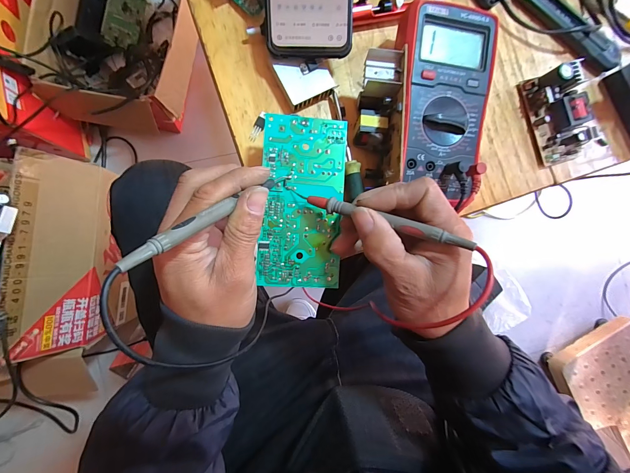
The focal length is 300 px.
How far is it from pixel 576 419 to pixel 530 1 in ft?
1.41

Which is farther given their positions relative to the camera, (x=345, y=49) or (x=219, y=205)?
(x=345, y=49)

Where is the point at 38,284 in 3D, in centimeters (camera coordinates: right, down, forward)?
(-41.4, 7.2, 45.4)

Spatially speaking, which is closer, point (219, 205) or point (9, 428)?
point (219, 205)

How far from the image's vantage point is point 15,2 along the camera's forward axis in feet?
1.96

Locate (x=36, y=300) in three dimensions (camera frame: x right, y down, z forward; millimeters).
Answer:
(-417, 96, 454)

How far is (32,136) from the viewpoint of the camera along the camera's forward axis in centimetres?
59.6

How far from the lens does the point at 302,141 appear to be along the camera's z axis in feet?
0.87

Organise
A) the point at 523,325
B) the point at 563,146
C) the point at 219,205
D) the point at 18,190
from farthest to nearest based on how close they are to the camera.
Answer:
the point at 523,325 → the point at 18,190 → the point at 563,146 → the point at 219,205

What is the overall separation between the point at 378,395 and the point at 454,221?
0.26 metres

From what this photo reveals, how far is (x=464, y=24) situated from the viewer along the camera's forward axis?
0.918 ft

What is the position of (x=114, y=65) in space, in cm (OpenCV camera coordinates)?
(-49.4, -42.2, 74.8)

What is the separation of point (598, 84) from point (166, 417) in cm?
55.2

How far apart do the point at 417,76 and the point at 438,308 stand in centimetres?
20.4

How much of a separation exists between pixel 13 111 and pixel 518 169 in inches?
31.96

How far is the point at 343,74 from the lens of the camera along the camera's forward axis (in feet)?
1.03

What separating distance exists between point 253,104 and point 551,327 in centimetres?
113.0

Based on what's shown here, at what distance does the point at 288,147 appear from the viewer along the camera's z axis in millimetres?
263

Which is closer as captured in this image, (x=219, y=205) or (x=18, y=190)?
(x=219, y=205)

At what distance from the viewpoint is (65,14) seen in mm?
660

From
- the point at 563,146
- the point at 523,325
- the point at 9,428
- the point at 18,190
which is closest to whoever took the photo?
the point at 563,146

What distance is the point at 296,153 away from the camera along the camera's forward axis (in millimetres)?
264

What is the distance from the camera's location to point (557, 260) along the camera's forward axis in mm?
998
